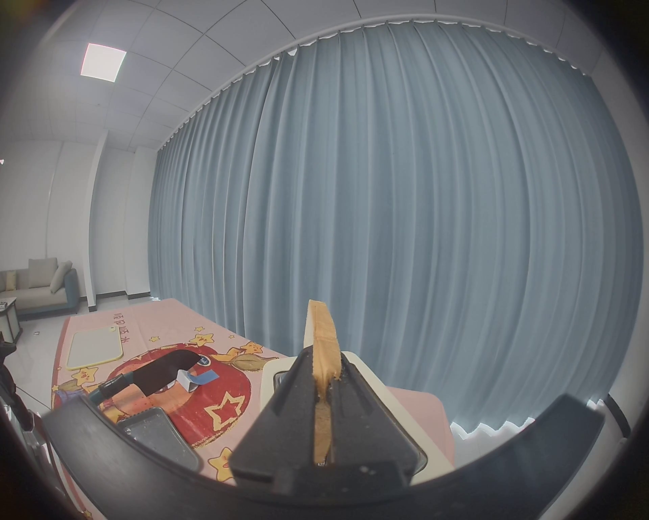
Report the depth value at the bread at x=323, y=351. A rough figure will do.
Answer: Approx. 3 inches
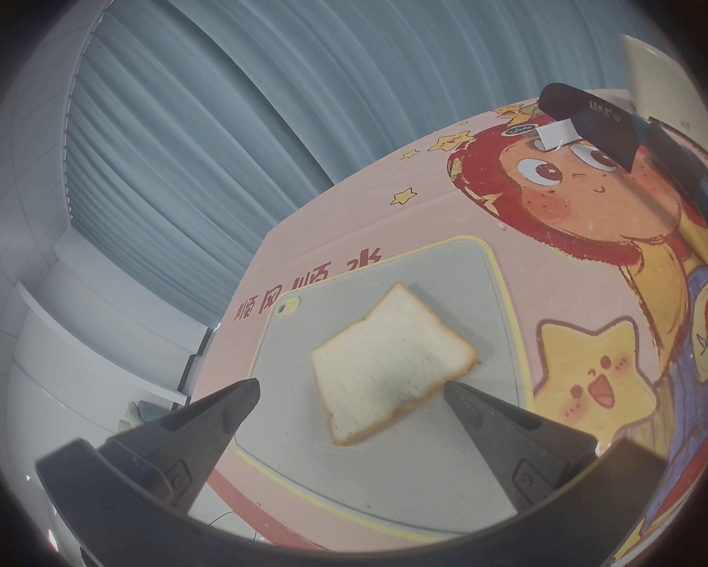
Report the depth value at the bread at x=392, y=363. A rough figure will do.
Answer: Approx. 4 inches
